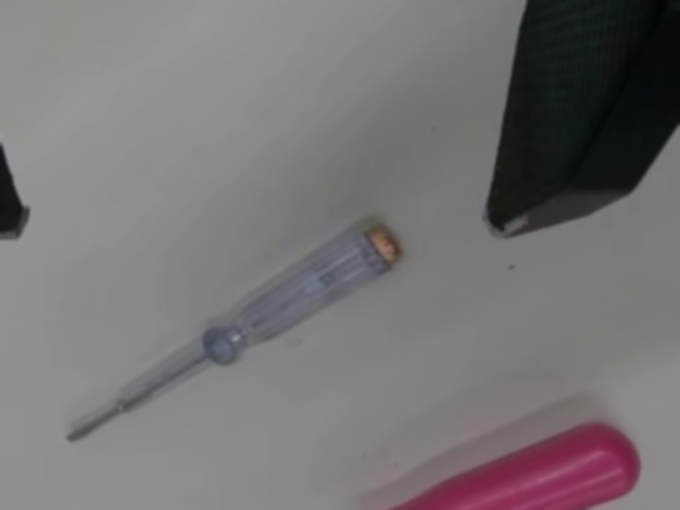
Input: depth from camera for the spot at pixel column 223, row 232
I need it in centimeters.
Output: 23.2 cm
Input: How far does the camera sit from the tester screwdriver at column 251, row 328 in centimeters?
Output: 23.2 cm
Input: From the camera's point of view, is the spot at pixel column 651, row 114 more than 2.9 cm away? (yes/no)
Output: Yes
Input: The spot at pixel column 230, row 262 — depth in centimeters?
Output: 23.4 cm
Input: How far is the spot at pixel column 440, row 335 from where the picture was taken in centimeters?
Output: 22.6 cm
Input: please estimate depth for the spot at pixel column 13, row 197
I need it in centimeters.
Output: 9.9 cm
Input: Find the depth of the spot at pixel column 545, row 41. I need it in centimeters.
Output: 7.8 cm
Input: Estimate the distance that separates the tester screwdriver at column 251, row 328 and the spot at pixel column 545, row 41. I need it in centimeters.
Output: 16.9 cm
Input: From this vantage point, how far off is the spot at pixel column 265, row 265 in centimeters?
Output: 23.2 cm
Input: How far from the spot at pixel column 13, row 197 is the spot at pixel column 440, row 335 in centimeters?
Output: 15.5 cm
